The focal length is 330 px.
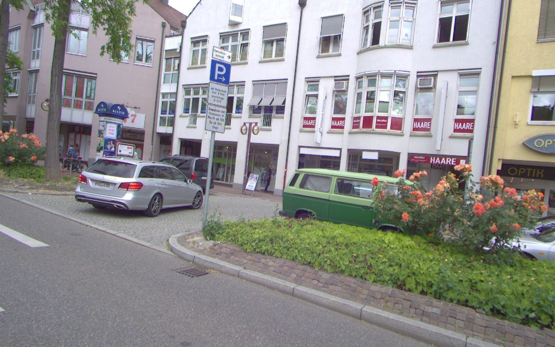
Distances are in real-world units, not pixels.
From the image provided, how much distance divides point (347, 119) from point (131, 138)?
21490 mm

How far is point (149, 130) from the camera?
28203mm

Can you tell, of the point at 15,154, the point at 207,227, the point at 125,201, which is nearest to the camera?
the point at 125,201

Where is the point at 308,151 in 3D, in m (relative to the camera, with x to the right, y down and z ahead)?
(1.82, -1.22, 19.32)

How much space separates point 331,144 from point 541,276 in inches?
569

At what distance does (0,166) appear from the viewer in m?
13.4

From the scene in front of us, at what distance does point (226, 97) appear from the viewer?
21.9 ft

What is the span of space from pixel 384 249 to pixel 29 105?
32.8 metres

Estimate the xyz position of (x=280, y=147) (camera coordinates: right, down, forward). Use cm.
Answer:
(20, -155, 2020)

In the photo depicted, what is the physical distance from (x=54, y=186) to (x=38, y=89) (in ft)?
66.6

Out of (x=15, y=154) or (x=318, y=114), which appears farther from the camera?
(x=318, y=114)

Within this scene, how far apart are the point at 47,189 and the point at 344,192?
952 centimetres

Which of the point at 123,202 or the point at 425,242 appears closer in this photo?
the point at 425,242

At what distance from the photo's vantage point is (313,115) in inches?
762

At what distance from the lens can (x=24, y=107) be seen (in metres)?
28.5

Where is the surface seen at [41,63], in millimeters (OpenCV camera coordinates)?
(-18646, -8354, 26990)

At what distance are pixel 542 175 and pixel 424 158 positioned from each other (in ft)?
17.7

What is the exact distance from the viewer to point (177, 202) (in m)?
10.7

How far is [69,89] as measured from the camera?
27538 mm

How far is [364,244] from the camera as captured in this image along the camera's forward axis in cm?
543

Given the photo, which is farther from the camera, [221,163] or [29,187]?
[221,163]

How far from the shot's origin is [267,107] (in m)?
23.7

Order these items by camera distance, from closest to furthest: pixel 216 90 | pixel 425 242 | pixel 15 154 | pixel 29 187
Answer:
pixel 425 242 → pixel 216 90 → pixel 29 187 → pixel 15 154
